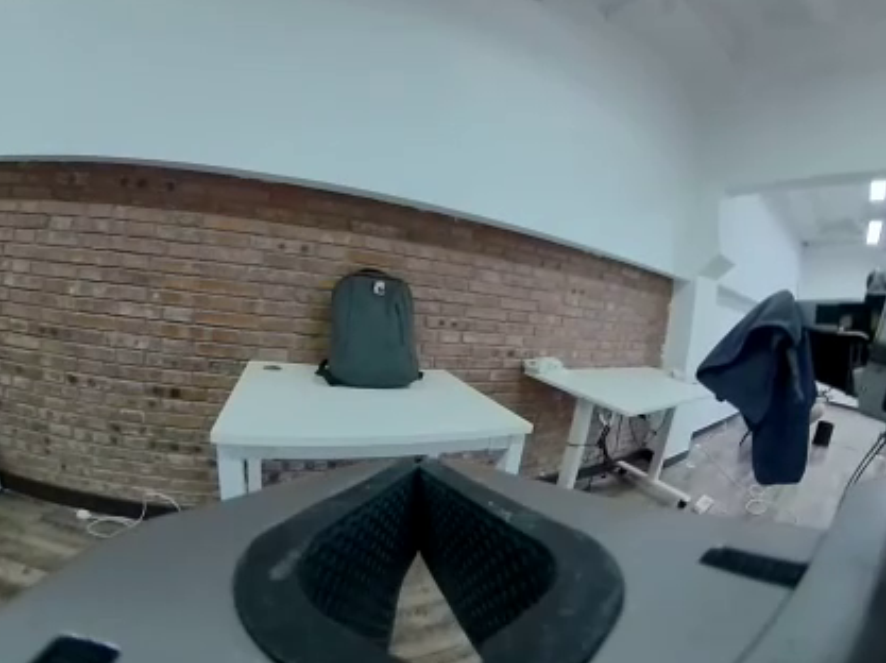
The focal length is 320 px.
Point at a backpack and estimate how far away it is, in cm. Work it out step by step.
Pixel: (372, 330)
Endpoints: (330, 328), (413, 328)
Span in pixels = 413 - 330 = 83 px
Actual span ≈ 27.4 cm
Distance from the camera = focal length × actual span / span in pixels = 320 × 27.4 / 83 = 105.6 cm
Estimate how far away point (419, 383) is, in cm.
112.2
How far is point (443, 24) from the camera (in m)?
1.078
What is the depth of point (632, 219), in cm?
153.9
